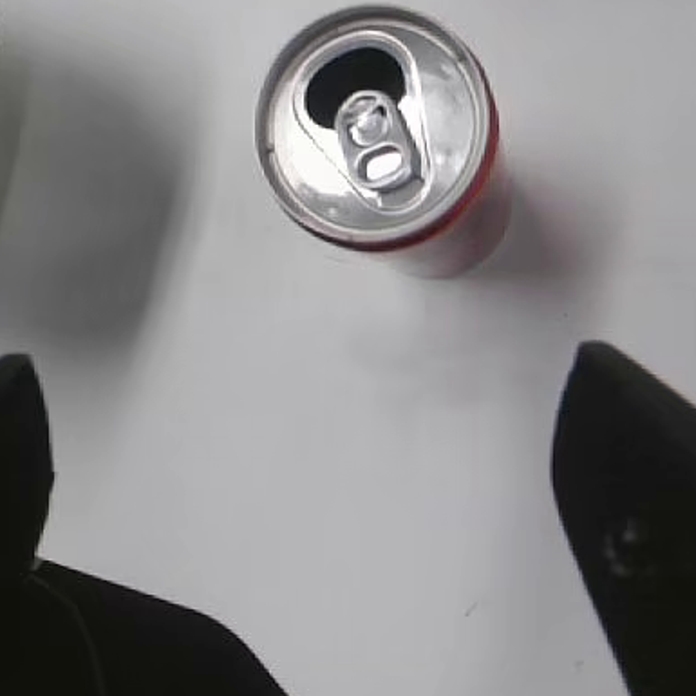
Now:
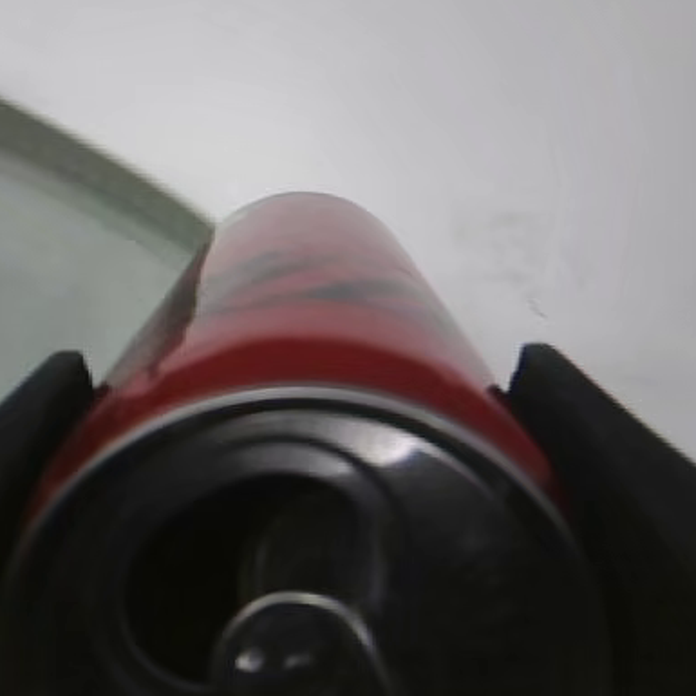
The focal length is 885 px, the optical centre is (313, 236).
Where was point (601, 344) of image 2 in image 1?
out of view
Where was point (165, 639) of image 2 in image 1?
moved
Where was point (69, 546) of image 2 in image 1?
on the gripper
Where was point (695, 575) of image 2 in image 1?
on the gripper
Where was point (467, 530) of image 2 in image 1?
moved
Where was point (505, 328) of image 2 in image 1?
out of view
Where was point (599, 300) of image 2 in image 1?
out of view
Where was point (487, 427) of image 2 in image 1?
on the gripper
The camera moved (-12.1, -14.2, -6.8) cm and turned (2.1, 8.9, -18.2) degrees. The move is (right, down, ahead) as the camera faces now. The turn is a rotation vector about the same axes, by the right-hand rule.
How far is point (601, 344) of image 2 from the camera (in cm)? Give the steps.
Same point in image 1: out of view, so can't triangulate
Estimated depth ≈ 40.0 cm
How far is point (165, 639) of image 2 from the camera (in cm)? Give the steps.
Same point in image 1: it moved, so can't triangulate
Estimated depth ≈ 8.2 cm
